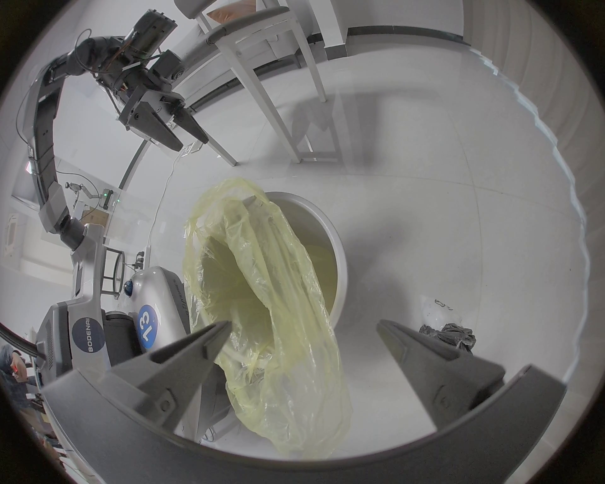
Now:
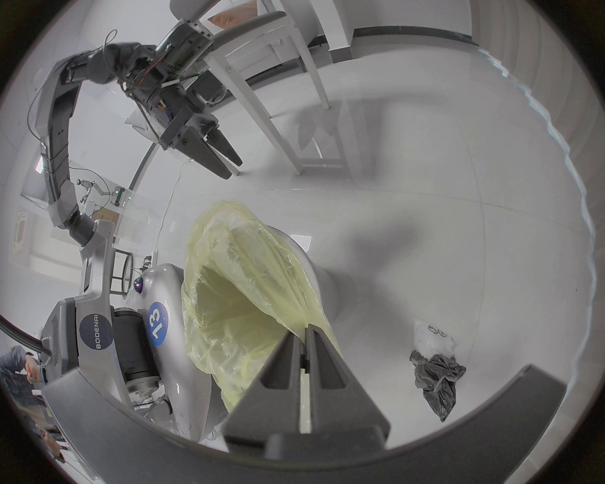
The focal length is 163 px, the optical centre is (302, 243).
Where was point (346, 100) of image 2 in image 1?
[339, 95]
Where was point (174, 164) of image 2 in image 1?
[166, 161]
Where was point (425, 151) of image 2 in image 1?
[419, 140]
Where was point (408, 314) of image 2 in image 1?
[413, 292]
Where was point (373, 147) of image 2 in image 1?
[370, 137]
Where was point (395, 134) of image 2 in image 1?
[390, 125]
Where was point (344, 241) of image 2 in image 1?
[346, 224]
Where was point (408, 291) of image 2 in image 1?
[411, 269]
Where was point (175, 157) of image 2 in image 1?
[165, 153]
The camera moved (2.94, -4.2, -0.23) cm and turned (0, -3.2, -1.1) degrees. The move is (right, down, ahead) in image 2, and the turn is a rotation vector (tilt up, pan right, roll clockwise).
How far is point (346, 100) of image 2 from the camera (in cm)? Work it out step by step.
In image 1: (339, 95)
Lens distortion: too large to triangulate
Depth by eye ~ 55.1 cm
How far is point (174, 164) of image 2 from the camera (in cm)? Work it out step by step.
In image 1: (166, 161)
Lens distortion: too large to triangulate
Depth by eye ~ 116.3 cm
